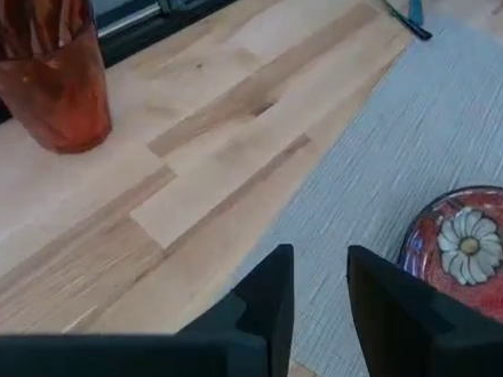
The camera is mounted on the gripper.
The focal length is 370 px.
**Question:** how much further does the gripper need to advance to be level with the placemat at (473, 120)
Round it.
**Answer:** 0.34 m more.

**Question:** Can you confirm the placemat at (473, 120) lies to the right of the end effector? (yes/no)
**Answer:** Yes.

